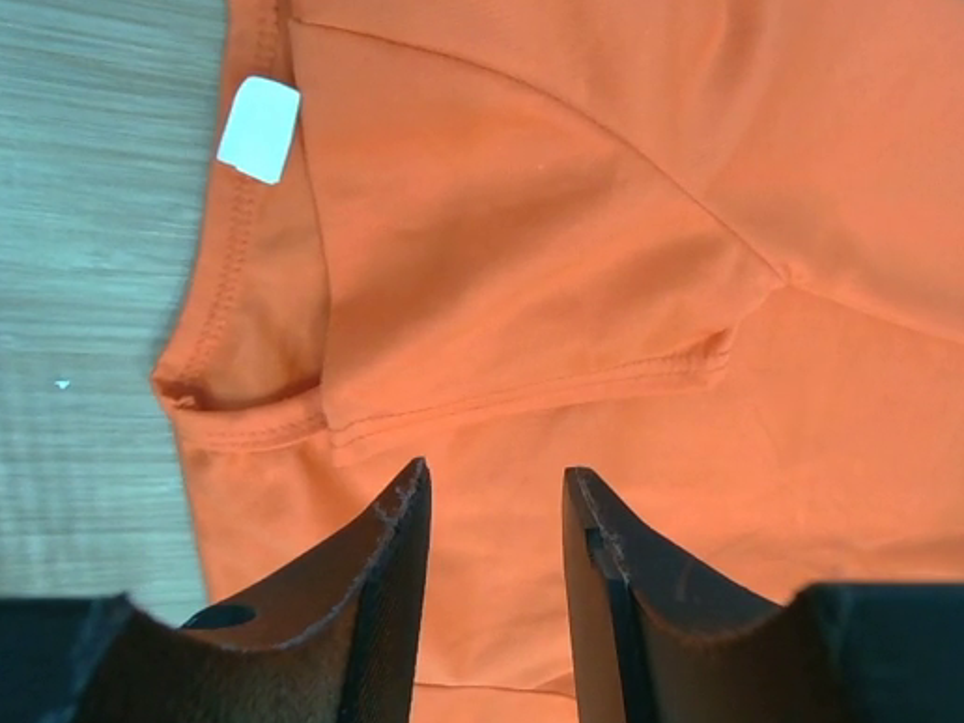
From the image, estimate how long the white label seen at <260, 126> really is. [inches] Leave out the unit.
1.1

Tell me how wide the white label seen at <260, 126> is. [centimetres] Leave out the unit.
1.8

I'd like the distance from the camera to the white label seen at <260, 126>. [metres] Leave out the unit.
0.204

